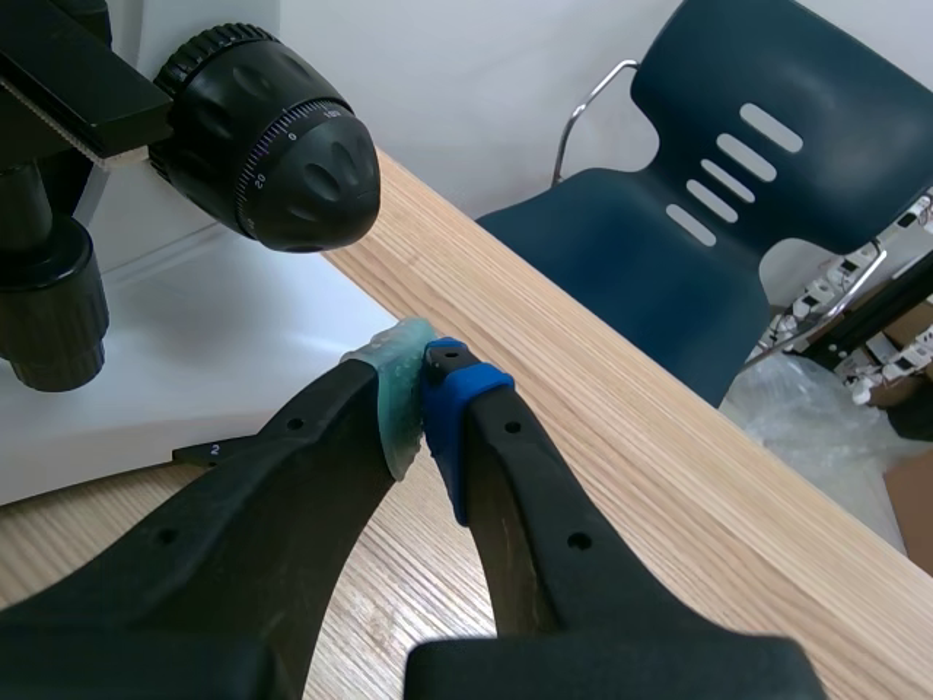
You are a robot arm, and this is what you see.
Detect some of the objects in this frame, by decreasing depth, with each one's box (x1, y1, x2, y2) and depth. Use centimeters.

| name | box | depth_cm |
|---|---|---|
| clear plastic bag | [722, 354, 930, 551] | 147.2 |
| dark blue chair | [478, 0, 933, 405] | 88.5 |
| white microscope | [0, 0, 394, 503] | 16.6 |

